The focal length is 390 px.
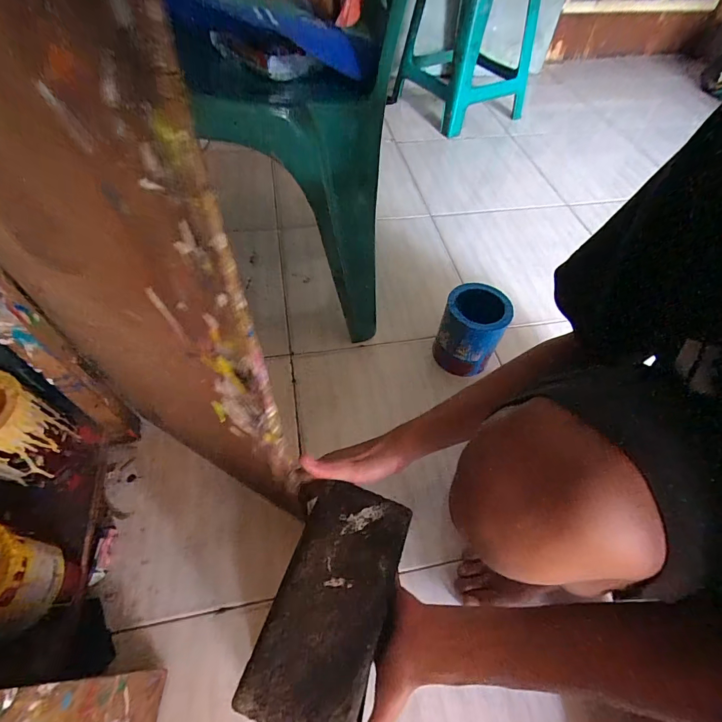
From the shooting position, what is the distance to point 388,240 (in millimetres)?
924

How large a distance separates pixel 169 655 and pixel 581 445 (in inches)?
21.74

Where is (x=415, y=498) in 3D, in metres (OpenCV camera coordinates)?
(0.086, 0.220, 0.616)

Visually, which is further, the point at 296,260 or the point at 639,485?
the point at 296,260

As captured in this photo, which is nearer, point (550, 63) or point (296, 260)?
point (296, 260)

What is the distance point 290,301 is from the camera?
0.949 metres

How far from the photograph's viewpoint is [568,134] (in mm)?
1628

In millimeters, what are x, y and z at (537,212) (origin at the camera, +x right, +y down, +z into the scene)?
(462, -390, 1010)

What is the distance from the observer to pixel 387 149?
1.191 m

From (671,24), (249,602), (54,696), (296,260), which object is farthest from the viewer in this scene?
(671,24)

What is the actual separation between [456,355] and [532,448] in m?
0.503

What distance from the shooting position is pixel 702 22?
1.439 m

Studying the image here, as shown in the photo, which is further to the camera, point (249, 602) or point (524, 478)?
point (249, 602)

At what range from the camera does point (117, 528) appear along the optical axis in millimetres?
542

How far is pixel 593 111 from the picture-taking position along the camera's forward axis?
1.573 meters

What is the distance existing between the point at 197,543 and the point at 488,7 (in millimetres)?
1998

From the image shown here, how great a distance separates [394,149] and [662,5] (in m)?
1.264

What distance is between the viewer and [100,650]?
463 millimetres

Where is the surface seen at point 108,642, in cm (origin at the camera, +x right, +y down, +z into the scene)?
(-30.9, 34.6, 47.2)

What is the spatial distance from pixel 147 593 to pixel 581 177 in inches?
83.59

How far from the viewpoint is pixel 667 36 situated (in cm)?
146.4

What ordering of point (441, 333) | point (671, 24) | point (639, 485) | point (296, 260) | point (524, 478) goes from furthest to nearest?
1. point (671, 24)
2. point (296, 260)
3. point (441, 333)
4. point (524, 478)
5. point (639, 485)

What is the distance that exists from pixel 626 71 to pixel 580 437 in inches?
78.13
